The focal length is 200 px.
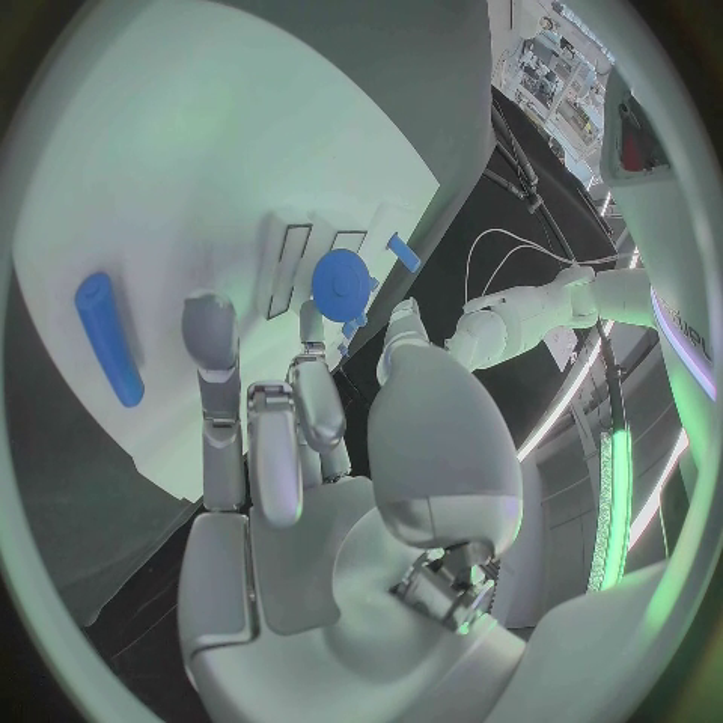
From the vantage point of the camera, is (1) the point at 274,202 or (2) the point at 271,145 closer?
(2) the point at 271,145

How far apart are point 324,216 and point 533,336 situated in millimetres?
400

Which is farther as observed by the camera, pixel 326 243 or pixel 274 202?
pixel 326 243

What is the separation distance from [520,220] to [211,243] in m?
0.81

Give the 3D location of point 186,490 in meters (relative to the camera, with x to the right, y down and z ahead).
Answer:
(-0.199, 0.123, 0.172)

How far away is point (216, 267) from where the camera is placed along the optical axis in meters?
0.08

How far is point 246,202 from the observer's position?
0.226 ft

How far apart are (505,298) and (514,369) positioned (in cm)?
79.1

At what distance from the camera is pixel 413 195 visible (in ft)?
0.64

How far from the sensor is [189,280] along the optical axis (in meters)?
0.07

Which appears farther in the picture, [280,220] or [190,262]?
[280,220]

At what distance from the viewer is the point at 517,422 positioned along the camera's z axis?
89.5cm

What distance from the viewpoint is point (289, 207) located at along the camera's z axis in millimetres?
90

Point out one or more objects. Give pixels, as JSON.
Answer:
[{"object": "blue cylinder", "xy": [109, 333]}]

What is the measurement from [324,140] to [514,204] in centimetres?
74.3

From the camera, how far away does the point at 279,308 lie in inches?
4.81

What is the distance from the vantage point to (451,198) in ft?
1.13

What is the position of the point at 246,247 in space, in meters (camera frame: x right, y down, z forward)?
(-0.053, -0.044, 0.085)
